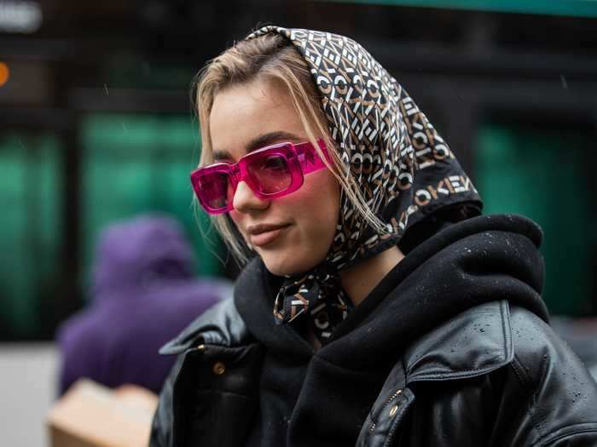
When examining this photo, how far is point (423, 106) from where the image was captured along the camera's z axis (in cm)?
590

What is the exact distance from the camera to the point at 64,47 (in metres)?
5.77

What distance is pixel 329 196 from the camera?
1.61m

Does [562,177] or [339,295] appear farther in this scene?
[562,177]

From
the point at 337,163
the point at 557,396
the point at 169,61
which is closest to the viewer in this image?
the point at 557,396

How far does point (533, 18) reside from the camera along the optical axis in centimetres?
614

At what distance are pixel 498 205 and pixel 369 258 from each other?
468 cm

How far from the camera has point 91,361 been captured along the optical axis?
355 cm

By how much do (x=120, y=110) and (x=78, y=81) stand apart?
36 cm

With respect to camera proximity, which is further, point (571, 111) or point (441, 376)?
point (571, 111)

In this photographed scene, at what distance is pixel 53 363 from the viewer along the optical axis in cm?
589

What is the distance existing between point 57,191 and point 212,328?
169 inches

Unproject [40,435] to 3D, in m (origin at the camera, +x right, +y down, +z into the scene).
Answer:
(-1.82, 1.50, 5.73)

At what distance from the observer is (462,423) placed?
136 cm

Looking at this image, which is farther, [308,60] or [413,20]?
[413,20]

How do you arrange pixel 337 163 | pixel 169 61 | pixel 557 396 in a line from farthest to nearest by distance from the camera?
pixel 169 61 > pixel 337 163 > pixel 557 396

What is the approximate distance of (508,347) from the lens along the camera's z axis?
4.52 feet

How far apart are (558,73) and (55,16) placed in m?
3.70

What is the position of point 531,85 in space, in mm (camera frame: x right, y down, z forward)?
(1747, -1035, 6094)

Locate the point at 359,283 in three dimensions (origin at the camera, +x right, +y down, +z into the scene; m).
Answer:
(0.13, 0.13, 1.71)

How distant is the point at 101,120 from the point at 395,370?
477cm

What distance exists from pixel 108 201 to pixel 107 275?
227 centimetres

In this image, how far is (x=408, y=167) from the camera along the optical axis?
1.75 meters
